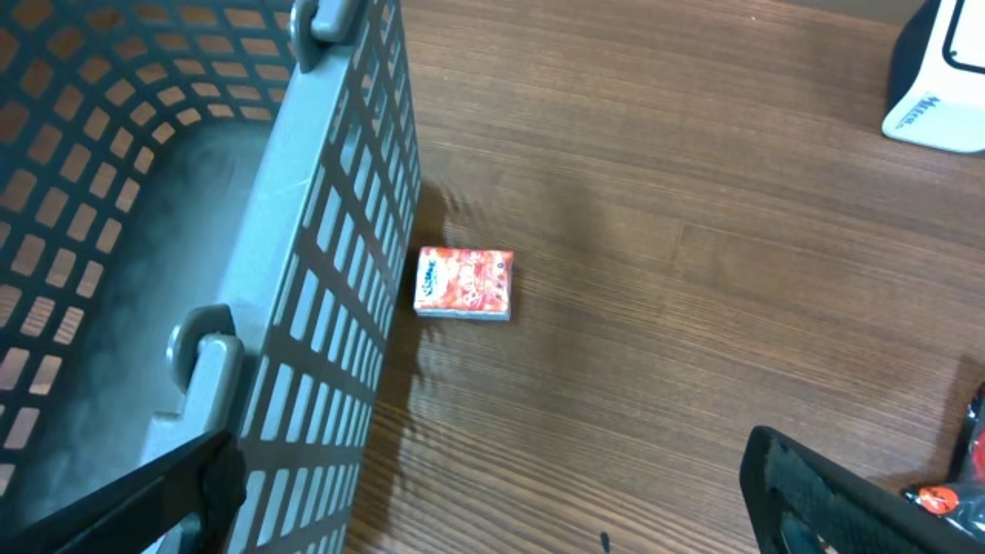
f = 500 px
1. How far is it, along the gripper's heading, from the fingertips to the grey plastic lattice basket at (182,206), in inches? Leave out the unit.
12.8
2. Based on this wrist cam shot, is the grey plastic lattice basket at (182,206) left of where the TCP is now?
yes
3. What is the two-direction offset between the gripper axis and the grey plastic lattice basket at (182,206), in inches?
left: 10.2 / down: 2.2
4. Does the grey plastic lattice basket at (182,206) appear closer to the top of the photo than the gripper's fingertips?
yes
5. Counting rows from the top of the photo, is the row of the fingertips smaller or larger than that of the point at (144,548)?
smaller
